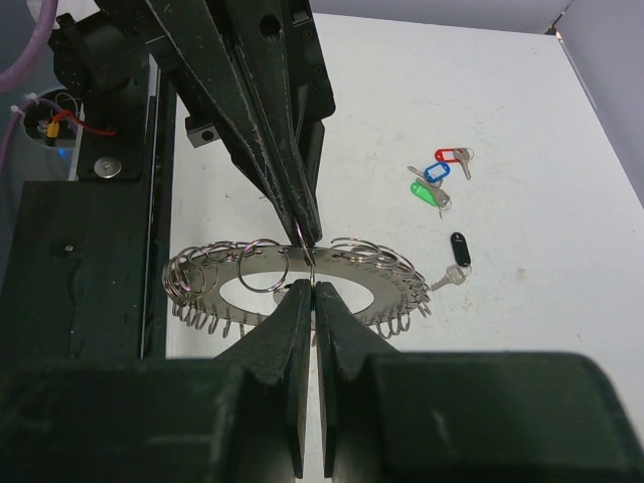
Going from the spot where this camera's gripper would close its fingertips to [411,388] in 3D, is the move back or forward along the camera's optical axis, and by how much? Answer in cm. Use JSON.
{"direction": "back", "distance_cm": 11.7}

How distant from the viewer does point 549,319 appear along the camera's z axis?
498mm

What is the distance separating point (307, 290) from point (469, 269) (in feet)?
1.375

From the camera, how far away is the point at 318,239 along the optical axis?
158mm

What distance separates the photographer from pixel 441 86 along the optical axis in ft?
2.124

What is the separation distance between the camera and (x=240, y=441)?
0.041 m

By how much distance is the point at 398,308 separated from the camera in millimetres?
213

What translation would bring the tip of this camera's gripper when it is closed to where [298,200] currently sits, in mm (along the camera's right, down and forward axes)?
(-5, -34, 2)

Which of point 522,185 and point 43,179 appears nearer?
point 43,179

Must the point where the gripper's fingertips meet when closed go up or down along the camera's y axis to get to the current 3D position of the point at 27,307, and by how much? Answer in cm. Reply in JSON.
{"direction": "down", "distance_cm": 4.8}

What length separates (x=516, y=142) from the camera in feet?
2.050

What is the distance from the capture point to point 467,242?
20.68 inches

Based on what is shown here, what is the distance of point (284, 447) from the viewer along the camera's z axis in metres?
0.063

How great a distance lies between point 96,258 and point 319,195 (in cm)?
26.7

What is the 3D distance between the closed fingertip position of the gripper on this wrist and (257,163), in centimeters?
5.2

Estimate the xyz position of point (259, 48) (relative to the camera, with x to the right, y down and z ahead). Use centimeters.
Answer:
(-2.2, -7.0, 14.5)

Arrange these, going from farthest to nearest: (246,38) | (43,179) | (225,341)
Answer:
(43,179) > (225,341) > (246,38)

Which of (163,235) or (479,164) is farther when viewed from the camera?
(479,164)

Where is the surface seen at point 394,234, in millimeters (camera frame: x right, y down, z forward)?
(96, -7, 508)

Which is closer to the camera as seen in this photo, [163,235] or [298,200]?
[298,200]

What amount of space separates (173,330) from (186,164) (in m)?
0.207

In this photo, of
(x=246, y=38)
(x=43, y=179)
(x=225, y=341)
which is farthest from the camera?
(x=43, y=179)

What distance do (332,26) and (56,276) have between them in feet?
1.817

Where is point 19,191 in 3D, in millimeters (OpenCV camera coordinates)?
(-336, -54, 439)

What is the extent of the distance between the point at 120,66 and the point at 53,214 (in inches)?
6.95

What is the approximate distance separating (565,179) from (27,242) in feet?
2.374

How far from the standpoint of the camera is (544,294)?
51.3cm
